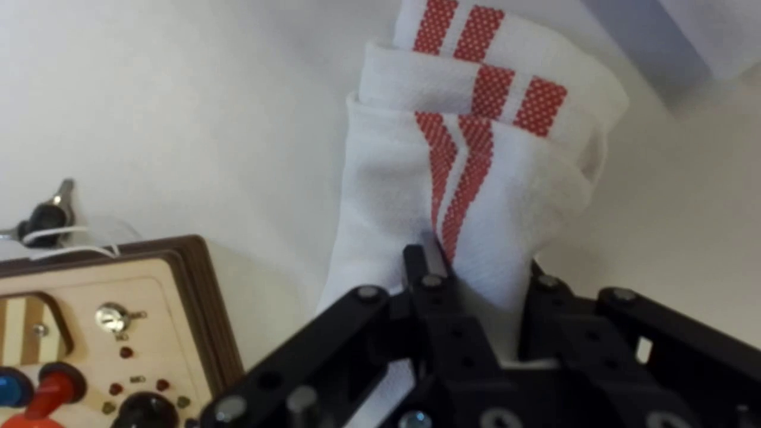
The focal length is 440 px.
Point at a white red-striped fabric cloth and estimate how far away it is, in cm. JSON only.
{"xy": [487, 107], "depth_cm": 14.4}
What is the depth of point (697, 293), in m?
0.188
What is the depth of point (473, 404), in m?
0.075
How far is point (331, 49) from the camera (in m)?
0.175
